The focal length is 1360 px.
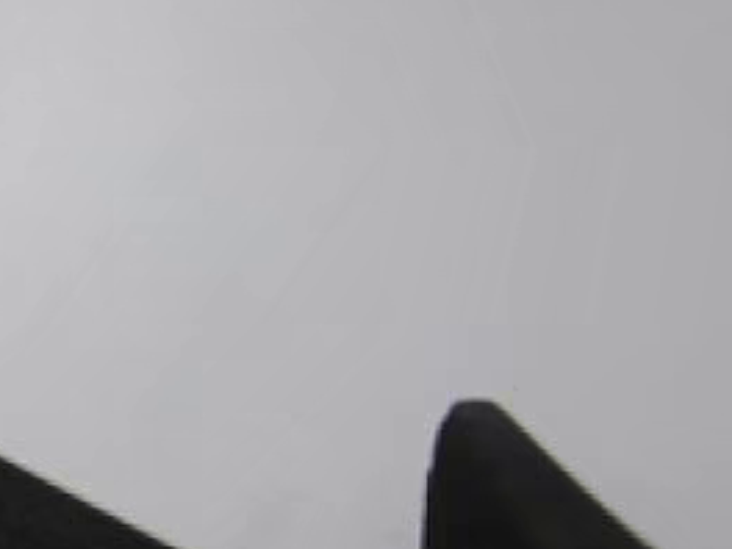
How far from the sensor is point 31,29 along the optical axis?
330 mm

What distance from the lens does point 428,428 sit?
12.48 inches

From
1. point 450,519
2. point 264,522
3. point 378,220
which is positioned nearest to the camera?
point 450,519

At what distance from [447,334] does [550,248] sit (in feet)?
0.11

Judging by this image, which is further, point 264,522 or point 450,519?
point 264,522

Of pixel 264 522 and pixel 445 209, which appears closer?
pixel 264 522

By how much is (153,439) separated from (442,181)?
0.308ft

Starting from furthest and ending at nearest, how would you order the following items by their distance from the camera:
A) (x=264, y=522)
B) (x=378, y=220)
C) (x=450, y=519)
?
(x=378, y=220) > (x=264, y=522) > (x=450, y=519)

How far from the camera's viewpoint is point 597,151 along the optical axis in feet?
1.13

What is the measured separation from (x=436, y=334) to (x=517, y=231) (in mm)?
33

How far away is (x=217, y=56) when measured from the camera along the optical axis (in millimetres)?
335

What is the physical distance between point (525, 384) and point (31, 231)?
121 millimetres

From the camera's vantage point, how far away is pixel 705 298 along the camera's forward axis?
0.34 meters

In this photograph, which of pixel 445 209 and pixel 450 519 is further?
pixel 445 209

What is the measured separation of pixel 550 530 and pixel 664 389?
0.24m

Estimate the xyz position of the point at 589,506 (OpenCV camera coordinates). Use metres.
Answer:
(0.016, 0.017, 0.103)

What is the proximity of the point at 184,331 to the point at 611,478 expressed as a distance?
103 mm

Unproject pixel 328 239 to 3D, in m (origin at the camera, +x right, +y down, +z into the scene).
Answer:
(-0.009, -0.008, 0.326)

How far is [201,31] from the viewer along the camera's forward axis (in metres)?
0.34

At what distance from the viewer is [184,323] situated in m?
0.32

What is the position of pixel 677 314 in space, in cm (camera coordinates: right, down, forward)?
(7.3, 0.9, 33.4)

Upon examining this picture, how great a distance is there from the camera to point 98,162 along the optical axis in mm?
323

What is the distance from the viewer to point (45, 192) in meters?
0.32
